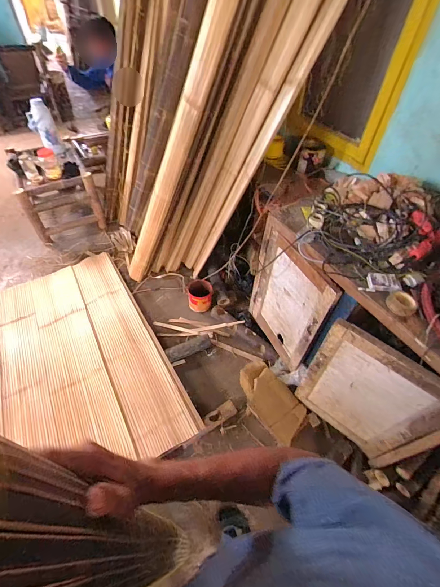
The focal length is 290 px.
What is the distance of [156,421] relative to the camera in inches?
52.07

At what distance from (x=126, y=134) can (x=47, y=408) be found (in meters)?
1.736

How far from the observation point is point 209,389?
1.494m

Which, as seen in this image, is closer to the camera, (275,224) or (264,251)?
(275,224)

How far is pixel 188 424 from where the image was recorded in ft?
4.280

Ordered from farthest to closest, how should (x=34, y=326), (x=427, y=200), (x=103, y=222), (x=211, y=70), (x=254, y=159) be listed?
(x=103, y=222)
(x=34, y=326)
(x=254, y=159)
(x=211, y=70)
(x=427, y=200)

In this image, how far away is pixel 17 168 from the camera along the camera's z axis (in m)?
1.950

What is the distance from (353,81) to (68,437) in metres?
2.134

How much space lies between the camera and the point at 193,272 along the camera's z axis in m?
2.046

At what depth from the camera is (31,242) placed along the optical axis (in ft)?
7.298

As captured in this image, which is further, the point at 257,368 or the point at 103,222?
the point at 103,222

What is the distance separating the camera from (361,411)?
1.143m

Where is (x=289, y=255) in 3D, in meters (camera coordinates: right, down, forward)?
(0.290, -0.161, 1.216)

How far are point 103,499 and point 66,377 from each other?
4.763ft

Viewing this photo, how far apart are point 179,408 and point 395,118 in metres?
1.759

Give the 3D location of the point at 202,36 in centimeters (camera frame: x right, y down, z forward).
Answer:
(-7.4, -108.3, 121.9)

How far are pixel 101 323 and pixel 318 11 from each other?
1787 mm

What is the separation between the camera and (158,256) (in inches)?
78.21

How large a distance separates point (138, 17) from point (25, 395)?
206.5 cm

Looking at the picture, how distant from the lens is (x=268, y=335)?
1.639m

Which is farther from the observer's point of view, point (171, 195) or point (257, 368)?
point (171, 195)

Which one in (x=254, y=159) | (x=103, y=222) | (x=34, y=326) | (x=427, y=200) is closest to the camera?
(x=427, y=200)

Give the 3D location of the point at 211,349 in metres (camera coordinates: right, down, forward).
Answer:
(-0.050, 0.317, 1.645)
